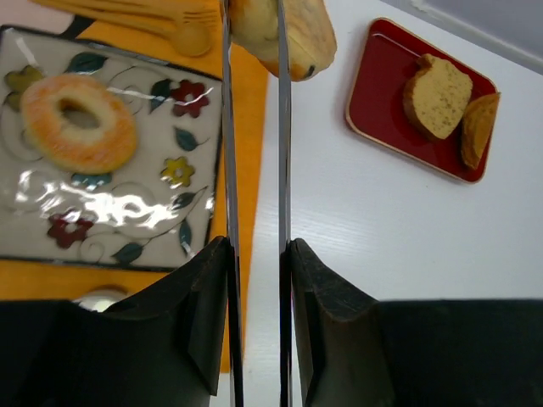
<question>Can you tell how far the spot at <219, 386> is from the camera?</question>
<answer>approximately 0.356 m</answer>
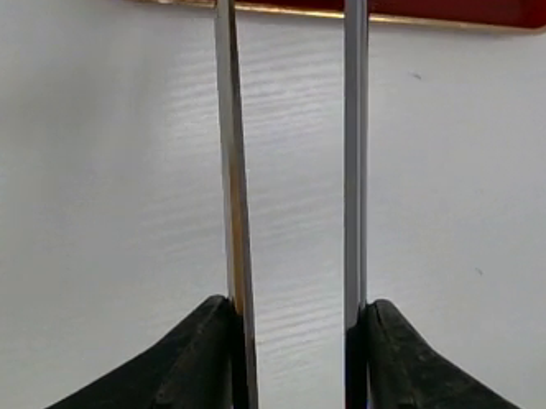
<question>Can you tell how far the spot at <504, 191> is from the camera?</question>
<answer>approximately 0.323 m</answer>
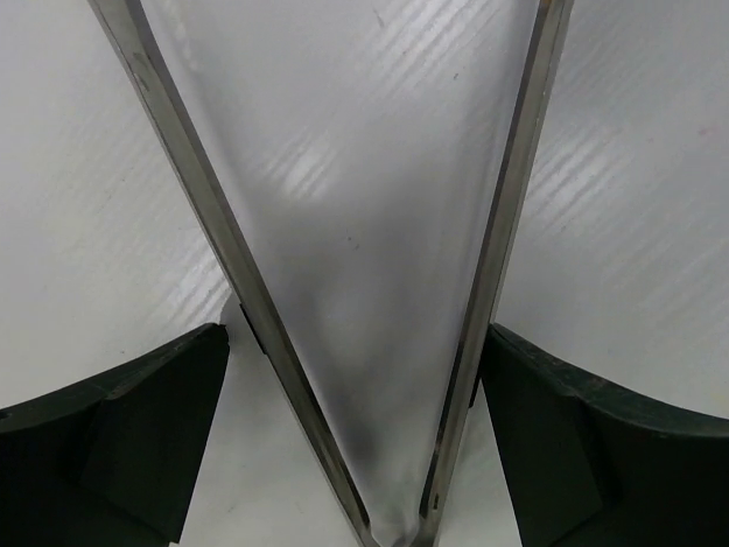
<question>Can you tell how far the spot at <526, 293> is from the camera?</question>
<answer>approximately 0.142 m</answer>
